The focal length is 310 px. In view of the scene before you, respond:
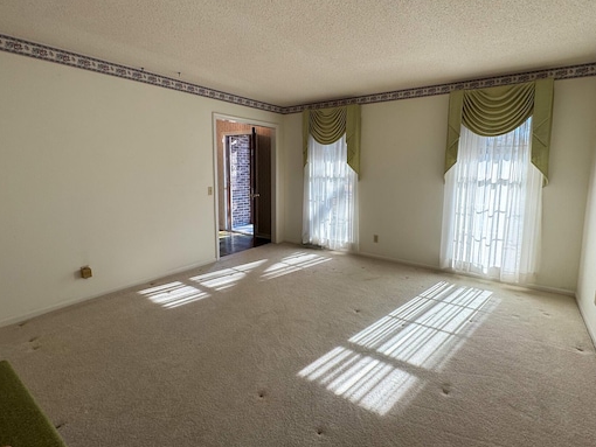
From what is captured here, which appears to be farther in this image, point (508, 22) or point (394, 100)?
point (394, 100)

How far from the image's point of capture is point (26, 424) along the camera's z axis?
1.24 m

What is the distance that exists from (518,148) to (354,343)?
2.74 meters

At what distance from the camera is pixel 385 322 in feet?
8.84

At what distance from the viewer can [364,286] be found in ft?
11.4

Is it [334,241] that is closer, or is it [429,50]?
[429,50]

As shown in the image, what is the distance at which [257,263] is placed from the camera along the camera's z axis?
439 cm

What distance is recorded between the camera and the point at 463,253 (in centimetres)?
371

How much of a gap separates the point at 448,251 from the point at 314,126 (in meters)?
2.66

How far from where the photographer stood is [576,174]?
2.95 metres

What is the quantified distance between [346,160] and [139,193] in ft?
9.09

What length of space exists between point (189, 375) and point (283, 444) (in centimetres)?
81

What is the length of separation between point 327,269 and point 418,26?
9.45ft

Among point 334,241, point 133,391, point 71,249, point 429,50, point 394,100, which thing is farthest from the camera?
point 334,241

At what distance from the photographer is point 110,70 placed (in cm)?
308

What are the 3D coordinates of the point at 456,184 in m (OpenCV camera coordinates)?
(1.96, -0.48, 3.64)

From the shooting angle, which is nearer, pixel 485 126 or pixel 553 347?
pixel 553 347

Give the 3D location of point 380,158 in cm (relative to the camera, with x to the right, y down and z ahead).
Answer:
(118, -94, 423)

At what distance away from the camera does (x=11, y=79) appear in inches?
101

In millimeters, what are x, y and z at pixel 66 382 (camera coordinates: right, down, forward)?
(-1435, 978, 2071)

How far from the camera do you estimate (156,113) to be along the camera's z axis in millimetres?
3513

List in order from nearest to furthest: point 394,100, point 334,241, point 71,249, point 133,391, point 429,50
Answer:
1. point 133,391
2. point 429,50
3. point 71,249
4. point 394,100
5. point 334,241

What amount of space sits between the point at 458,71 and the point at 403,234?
2104 mm
